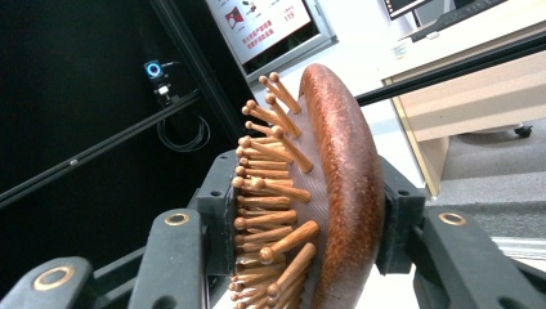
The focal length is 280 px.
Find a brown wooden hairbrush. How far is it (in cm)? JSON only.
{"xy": [345, 214], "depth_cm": 6.7}
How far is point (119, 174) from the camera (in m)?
1.208
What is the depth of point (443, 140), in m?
1.653
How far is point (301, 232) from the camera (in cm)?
8.1
